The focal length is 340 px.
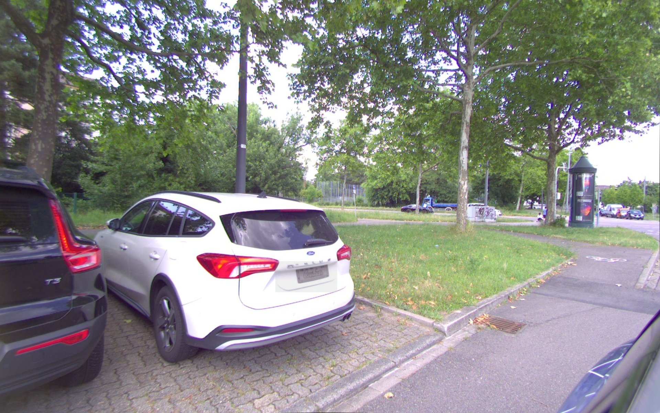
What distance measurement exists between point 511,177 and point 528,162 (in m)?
7.33

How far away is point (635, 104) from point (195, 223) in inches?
633

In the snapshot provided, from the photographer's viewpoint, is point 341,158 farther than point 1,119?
Yes

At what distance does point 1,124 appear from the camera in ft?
56.0

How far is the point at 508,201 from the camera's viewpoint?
7157 centimetres

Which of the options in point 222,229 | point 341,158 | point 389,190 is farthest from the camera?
point 389,190

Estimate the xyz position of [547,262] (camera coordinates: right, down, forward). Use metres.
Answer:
(5.16, 1.35, 7.94)

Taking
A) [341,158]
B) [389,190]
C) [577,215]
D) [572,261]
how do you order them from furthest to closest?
1. [389,190]
2. [341,158]
3. [577,215]
4. [572,261]

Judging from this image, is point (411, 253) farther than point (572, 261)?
No

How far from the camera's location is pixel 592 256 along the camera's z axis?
9.59m

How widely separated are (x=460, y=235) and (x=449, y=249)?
3.72m

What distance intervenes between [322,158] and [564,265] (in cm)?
3795

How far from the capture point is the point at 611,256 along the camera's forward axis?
951cm

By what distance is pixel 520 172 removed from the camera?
5782 centimetres

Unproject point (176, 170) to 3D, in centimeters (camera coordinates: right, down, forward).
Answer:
(-995, -207, 2282)

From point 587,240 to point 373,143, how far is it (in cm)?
2546

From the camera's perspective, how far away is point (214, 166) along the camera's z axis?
25.8 m

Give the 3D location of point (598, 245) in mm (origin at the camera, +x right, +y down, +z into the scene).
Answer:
(9721, 1477, 12153)

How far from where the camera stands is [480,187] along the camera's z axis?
6760cm

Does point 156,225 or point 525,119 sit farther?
point 525,119

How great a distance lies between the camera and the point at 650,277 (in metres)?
7.09

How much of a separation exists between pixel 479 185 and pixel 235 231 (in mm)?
71645

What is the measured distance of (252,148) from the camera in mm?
26305
